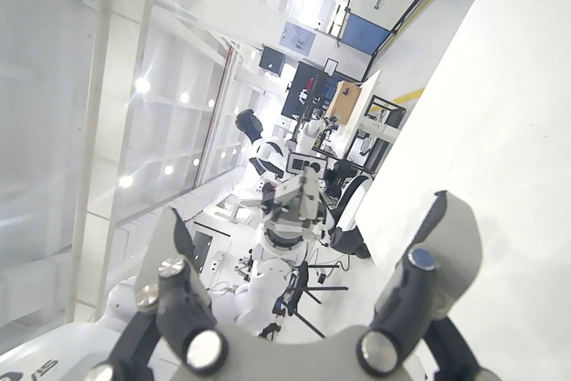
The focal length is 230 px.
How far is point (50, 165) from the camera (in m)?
3.03
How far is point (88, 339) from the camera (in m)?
0.34
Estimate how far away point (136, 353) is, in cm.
6.9
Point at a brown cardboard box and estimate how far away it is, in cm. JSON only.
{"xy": [346, 96], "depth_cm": 199.6}
